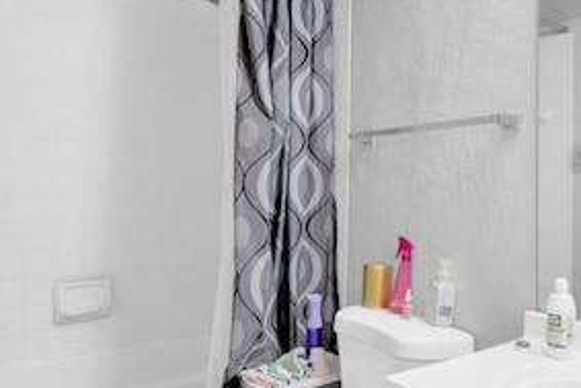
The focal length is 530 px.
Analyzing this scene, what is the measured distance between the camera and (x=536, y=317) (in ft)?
4.17

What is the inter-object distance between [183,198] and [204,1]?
0.95 m

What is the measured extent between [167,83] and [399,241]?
55.2 inches

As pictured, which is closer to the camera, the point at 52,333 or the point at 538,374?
the point at 538,374

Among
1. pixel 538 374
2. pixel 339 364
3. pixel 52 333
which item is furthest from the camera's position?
pixel 52 333

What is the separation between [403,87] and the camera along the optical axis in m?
1.80

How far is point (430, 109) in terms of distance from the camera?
1.69 m

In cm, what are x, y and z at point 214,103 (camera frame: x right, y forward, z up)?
(-34, 268, 44)

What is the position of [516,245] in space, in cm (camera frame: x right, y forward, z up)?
(63, 140, -14)

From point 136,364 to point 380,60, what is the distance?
66.2 inches

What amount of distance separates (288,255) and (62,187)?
3.46 feet

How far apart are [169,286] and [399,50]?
1512 millimetres

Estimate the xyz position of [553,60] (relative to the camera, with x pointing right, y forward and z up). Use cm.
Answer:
(69, 131, 35)

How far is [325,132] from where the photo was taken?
80.2 inches

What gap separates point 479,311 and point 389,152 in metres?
0.65

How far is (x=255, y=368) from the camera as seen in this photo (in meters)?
1.84

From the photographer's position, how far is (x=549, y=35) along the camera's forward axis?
1322 mm

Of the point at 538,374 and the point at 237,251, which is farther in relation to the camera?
the point at 237,251

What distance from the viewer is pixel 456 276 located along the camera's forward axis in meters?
1.57

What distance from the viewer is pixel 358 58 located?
2.03 m

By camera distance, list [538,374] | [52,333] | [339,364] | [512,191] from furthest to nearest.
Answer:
[52,333] > [339,364] > [512,191] > [538,374]

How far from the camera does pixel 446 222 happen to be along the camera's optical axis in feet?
5.30

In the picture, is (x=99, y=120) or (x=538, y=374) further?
(x=99, y=120)
